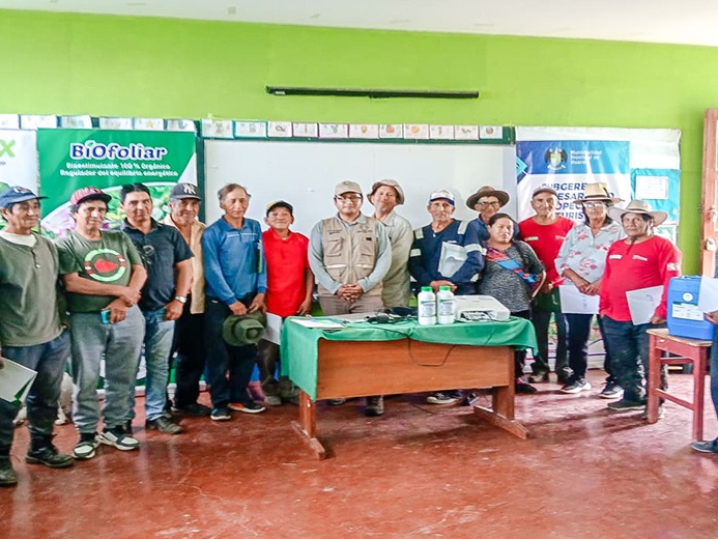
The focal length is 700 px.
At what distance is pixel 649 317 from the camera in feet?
14.9

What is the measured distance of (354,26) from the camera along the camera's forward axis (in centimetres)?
563

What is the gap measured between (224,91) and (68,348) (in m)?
2.58

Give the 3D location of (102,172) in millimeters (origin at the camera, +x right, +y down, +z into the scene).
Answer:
(-1893, -713, 5107)

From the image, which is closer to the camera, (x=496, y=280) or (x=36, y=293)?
(x=36, y=293)

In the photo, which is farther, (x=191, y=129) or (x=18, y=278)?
(x=191, y=129)

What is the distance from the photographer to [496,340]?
4.15 metres

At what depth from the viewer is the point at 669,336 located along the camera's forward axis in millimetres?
4176

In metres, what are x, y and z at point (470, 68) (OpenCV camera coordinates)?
(0.94, -1.69, 5.95)

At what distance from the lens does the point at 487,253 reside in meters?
5.04

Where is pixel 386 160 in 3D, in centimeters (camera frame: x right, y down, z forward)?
(23, -89, 569)

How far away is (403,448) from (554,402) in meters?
1.49

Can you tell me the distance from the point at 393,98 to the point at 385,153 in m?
0.47

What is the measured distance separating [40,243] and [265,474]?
1634mm

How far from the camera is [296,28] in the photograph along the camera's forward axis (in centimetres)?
555

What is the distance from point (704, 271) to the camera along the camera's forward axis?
6429 millimetres

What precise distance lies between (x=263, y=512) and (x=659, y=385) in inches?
106

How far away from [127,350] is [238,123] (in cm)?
224

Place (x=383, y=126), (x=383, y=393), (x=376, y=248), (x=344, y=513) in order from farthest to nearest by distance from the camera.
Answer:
1. (x=383, y=126)
2. (x=376, y=248)
3. (x=383, y=393)
4. (x=344, y=513)

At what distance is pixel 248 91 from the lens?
547 centimetres

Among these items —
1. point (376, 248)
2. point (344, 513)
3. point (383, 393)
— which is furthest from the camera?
point (376, 248)

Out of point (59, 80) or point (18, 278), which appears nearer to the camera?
point (18, 278)

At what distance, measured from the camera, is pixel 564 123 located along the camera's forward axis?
6.15 meters
